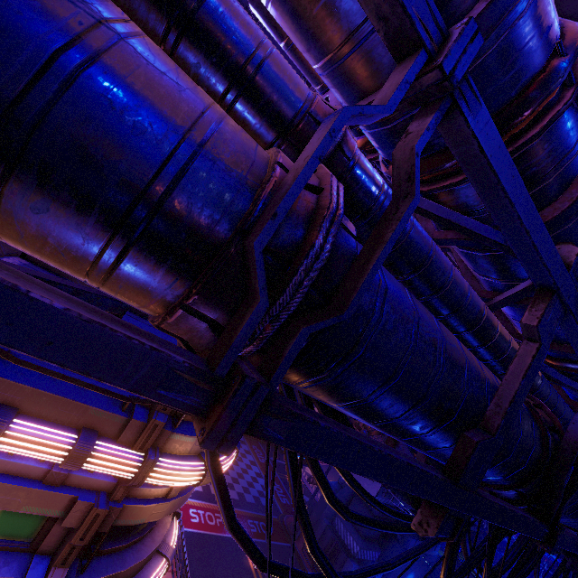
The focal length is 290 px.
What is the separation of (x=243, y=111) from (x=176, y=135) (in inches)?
45.8

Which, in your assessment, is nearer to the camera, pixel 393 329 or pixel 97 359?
pixel 97 359

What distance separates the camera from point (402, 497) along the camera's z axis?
103 inches

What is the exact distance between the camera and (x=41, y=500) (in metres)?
7.45

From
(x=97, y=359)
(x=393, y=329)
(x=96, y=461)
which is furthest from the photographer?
(x=96, y=461)

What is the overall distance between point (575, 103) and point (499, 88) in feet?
2.79

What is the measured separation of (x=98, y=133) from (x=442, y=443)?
12.1ft

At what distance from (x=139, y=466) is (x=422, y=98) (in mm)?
9877

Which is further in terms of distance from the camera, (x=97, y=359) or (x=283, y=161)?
(x=283, y=161)

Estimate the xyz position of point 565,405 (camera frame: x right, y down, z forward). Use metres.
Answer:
(5.68, 2.38, 5.93)

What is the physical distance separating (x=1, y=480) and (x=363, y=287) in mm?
10337

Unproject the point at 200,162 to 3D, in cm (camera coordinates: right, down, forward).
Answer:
(-42, -61, 139)

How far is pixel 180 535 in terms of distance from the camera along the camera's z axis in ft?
60.3

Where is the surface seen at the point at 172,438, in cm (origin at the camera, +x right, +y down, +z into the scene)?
(-352, 453, 876)

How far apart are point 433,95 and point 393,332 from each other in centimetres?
152

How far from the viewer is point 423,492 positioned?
2203mm

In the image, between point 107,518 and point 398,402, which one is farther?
point 107,518

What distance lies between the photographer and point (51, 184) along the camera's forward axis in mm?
1190

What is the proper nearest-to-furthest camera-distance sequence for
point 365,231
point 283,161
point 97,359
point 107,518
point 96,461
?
point 97,359 < point 283,161 < point 365,231 < point 96,461 < point 107,518

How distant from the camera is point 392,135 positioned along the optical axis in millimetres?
2869

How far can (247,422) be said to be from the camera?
1312 mm

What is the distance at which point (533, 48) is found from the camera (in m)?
2.24

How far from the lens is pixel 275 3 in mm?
2377
